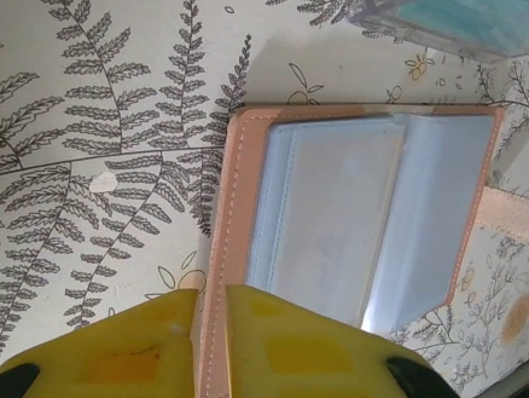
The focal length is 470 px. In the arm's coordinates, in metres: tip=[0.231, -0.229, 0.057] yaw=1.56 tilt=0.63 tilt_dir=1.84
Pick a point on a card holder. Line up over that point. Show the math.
Card holder: at (358, 209)
Spot straight below the gripper: (120, 227)
Offset right in the image: about 0.086 m
Offset up in the image: about -0.014 m (measured in the arm's xy plane; from this camera angle, the point appears above the landing spot)
Image right, in the arm's axes = (cos(yaw), sin(yaw)) = (cos(1.56), sin(1.56)) = (0.011, 1.000)
Image up, in the arm's axes = (-sin(yaw), cos(yaw)) = (-1.000, 0.011)
Move = offset right * image right + offset up * image up = 0.086 * (0.011, 1.000) + (-0.014) * (-1.000, 0.011) = (0.015, 0.086) m
Target = tip + move = (0.231, -0.229) + (0.015, 0.086) = (0.246, -0.143) m
Length of the move = sqrt(0.015^2 + 0.086^2) = 0.087 m
Already lined up (within 0.02 m)? 0.087 >= 0.02, so no
